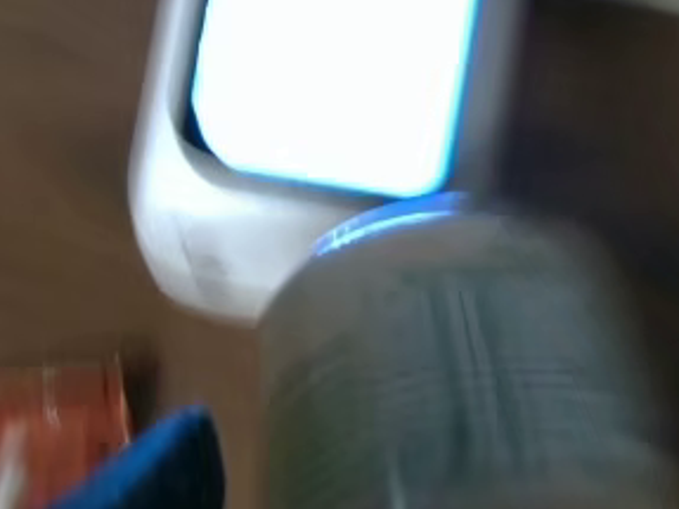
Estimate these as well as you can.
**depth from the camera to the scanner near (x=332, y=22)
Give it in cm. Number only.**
20.4

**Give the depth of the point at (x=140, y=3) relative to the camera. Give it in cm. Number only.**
29.5

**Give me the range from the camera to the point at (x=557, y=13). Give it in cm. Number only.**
29.3

